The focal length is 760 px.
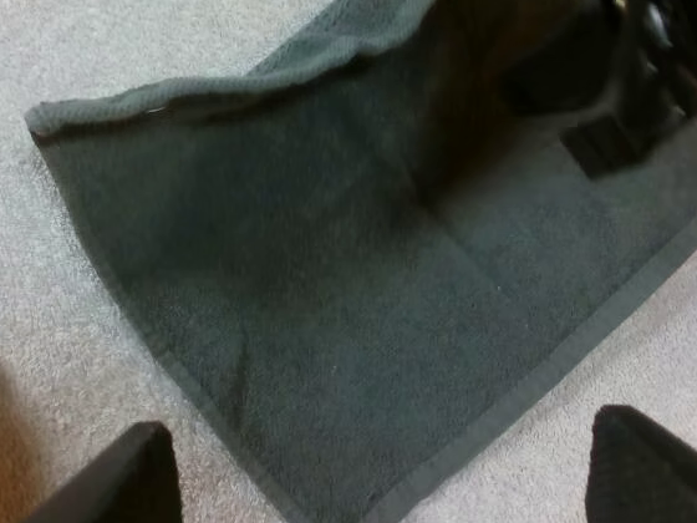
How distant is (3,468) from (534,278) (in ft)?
0.863

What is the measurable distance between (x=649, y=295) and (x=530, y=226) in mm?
69

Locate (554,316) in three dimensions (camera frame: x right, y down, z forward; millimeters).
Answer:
(102, 28, 377)

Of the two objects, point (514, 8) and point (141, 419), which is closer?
point (141, 419)

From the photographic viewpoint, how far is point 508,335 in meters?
0.372

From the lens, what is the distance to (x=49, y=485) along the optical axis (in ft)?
1.104

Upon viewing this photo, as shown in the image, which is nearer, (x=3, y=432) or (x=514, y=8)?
(x=3, y=432)

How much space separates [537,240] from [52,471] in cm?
25.4

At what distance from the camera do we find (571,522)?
0.356 meters

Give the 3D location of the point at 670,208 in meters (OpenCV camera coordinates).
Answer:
(0.167, -0.027, 0.396)

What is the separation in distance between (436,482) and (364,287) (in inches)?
3.88

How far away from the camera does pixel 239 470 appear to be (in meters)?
0.346

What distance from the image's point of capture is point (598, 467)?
0.100 m

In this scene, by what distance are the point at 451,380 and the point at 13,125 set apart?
24.4 centimetres

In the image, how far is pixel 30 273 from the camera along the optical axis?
14.00 inches

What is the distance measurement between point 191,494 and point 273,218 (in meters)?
0.135

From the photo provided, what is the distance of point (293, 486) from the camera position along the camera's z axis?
34.6 cm

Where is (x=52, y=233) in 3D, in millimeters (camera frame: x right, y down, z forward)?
(-139, -13, 361)

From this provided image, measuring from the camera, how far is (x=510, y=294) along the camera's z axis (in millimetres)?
377

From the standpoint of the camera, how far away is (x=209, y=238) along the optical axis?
1.206 ft

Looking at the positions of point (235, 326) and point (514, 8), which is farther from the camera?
point (514, 8)
